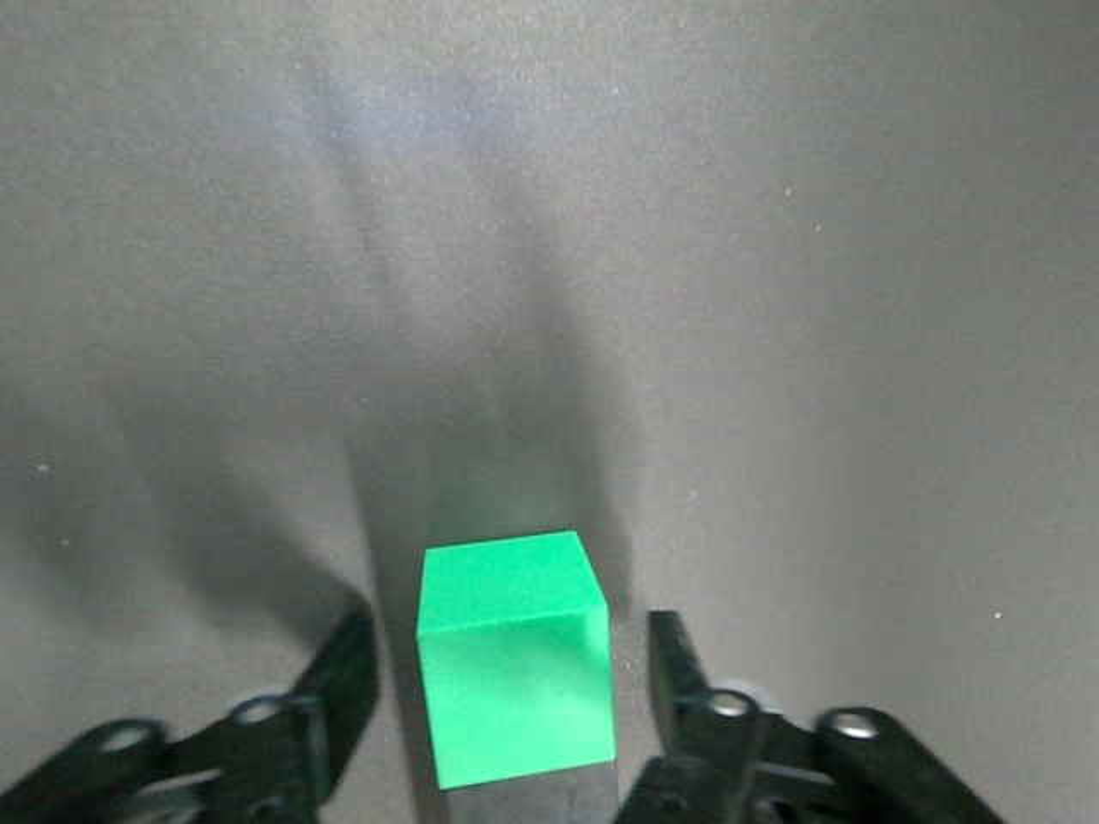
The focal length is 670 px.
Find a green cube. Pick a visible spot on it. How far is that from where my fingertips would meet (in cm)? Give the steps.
Where the fingertips would meet: at (513, 670), depth ≈ 16.4 cm
Green cube: at (512, 634), depth ≈ 12.3 cm
Ahead = object depth - fingertip depth = 12.3 - 16.4 = -4.1 cm
Right of the fingertips ≈ 0.3 cm
Down from the fingertips ≈ -2.3 cm
Total distance = sqrt(ahead^2 + right^2 + down^2) = sqrt((-4.1)^2 + 0.3^2 + (-2.3)^2) = 4.7 cm
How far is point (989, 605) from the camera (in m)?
0.196
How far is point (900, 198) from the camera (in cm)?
15.7
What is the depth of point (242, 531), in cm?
14.3
